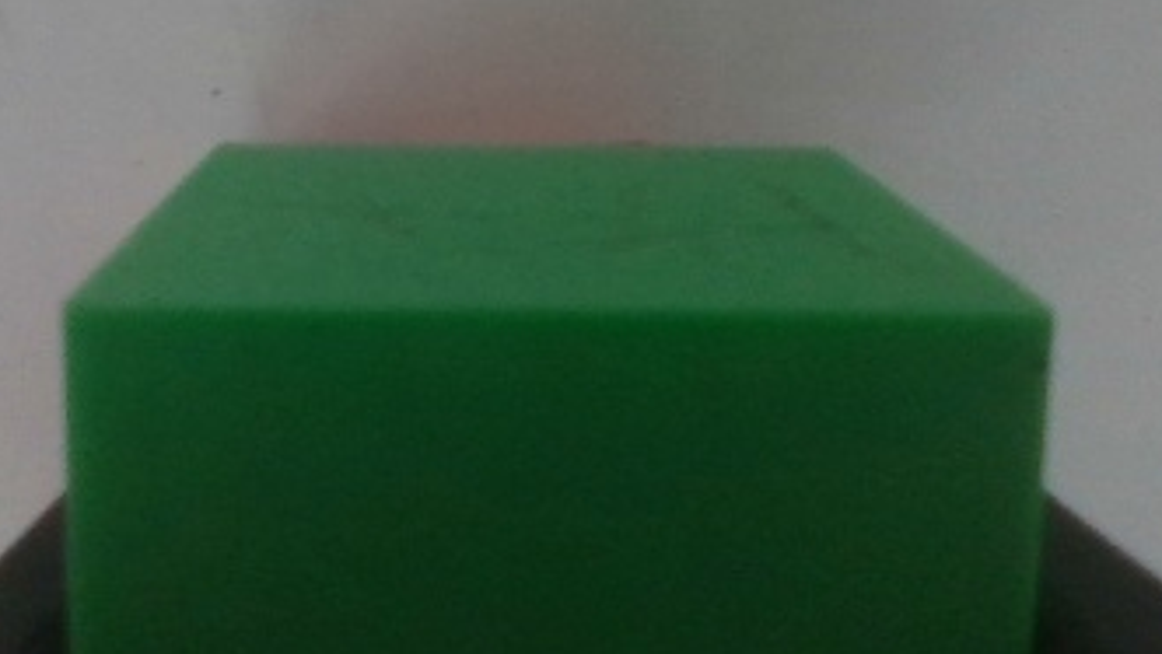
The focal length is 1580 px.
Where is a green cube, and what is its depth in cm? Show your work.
Pixel: (554, 424)
Edge pixels: (71, 461), (1037, 461)
Apparent span = 1037 - 71 = 966 px
Real span ~ 5.6 cm
Distance from the camera = focal length * real span / apparent span = 1580 * 5.6 / 966 = 9.2 cm
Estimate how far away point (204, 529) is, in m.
0.090
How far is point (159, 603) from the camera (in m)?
0.090
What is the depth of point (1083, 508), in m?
0.194
